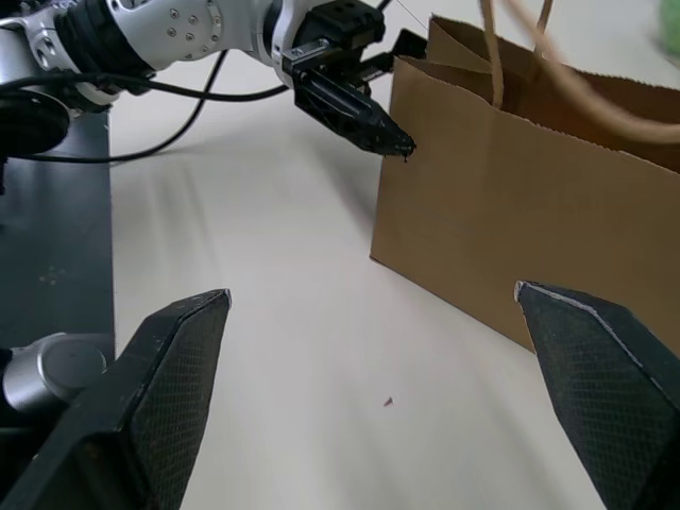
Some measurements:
- Tell me which of point 594,174 and point 298,98 is more distant from the lens.
- point 298,98
- Is point 223,196 or is point 634,214 the farther one from the camera?
- point 223,196
- Estimate how far from the lens point 380,420 is. I need it in cm.
- about 24.4 centimeters
- What's the as-the-crow-flies distance from point 380,420 to point 594,174? I need it in cm.
- about 16.9 centimeters
- What's the distance to point 288,21 from the camera position? I need it in cm.
- about 23.8 centimeters
- Where along the depth axis is point 385,455, counting from the camera? I need it in cm.
- about 23.2 centimeters
